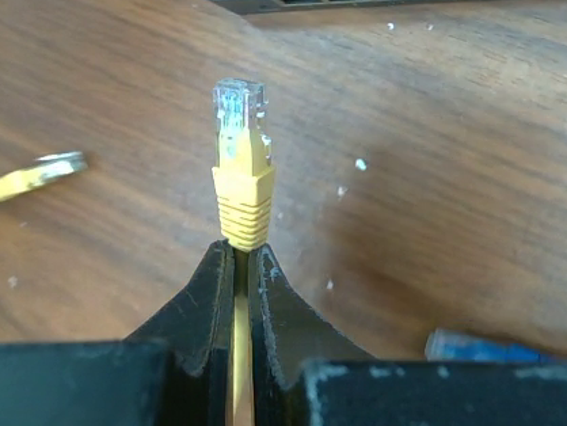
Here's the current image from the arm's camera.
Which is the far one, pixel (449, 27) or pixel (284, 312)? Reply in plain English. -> Pixel (449, 27) is the more distant one.
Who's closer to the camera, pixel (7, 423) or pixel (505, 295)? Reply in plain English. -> Pixel (7, 423) is nearer the lens.
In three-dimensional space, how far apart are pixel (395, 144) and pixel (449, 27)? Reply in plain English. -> About 4cm apart.
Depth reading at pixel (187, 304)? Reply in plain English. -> The camera is 10cm from pixel (187, 304).
